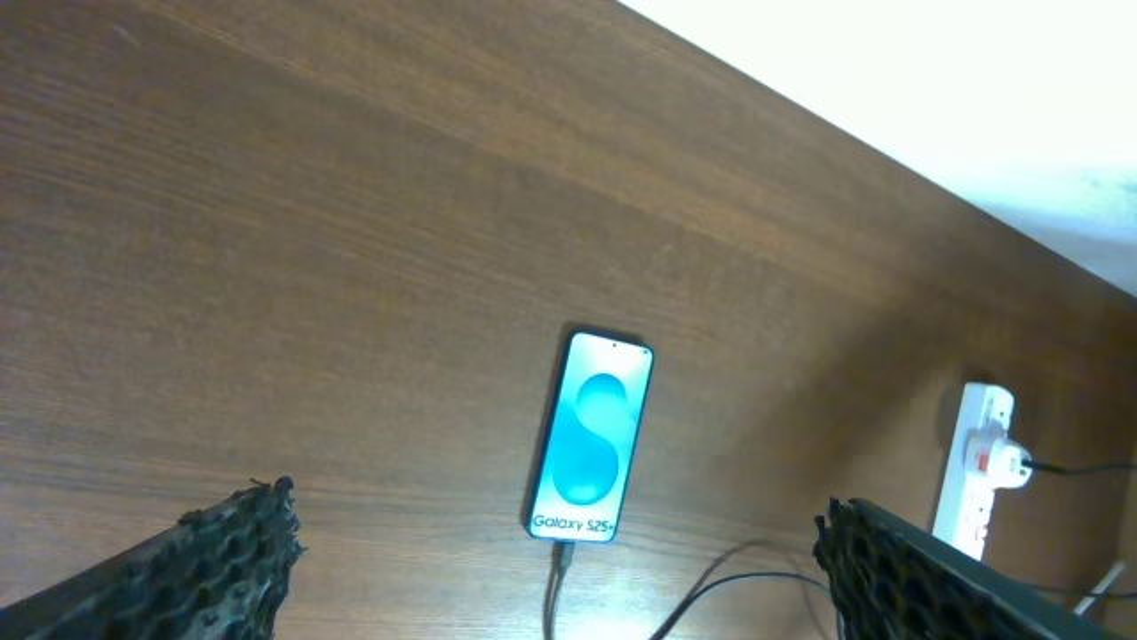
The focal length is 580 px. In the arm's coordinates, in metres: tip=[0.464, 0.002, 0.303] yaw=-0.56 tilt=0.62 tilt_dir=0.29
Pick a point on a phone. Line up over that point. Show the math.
Phone: pixel (606, 372)
Going straight down, the gripper lands at: (366, 368)
Error right in the image ≈ 0.175 m
Error up in the image ≈ -0.006 m
Image right, in the arm's axes = (cos(yaw), sin(yaw)) = (cos(-0.56), sin(-0.56)) = (0.847, -0.531)
Image up, in the arm's axes = (-sin(yaw), cos(yaw)) = (0.531, 0.847)
Move = error right × image right + error up × image up = 0.175 × (0.847, -0.531) + (-0.006) × (0.531, 0.847) = (0.145, -0.098) m
Target = tip + move = (0.464, 0.002) + (0.145, -0.098) = (0.609, -0.096) m
Distance to move = √(0.145² + (-0.098)²) = 0.175 m
Lined up before moving (within 0.02 m)? 0.175 ≥ 0.02, so no
